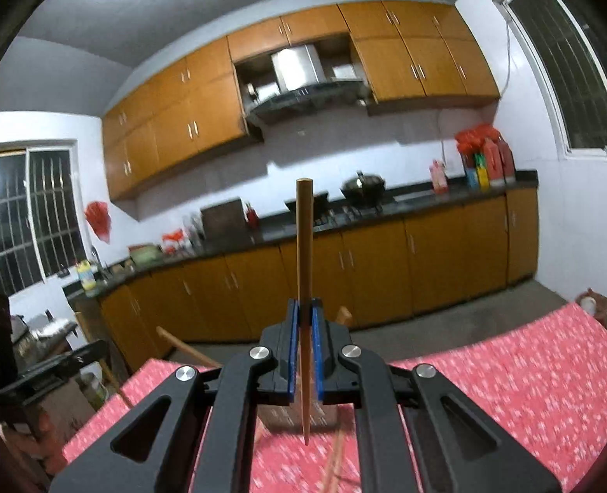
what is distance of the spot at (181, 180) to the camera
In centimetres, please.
201.4 cm
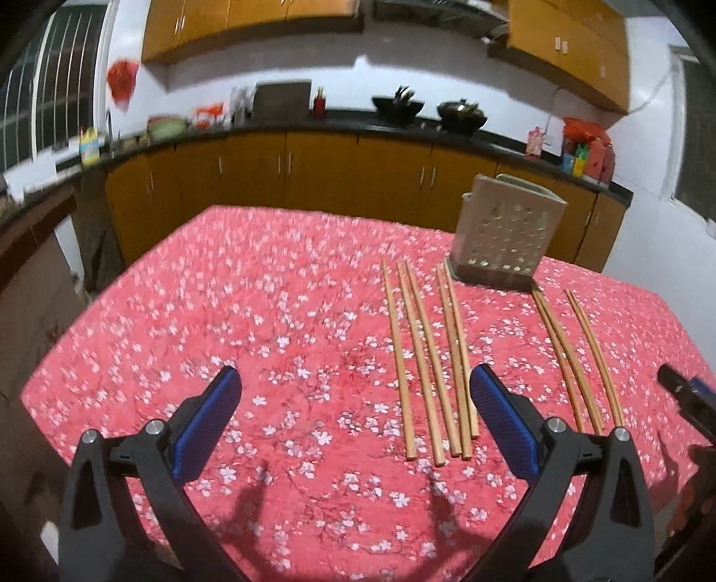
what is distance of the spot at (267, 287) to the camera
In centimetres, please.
30.1 cm
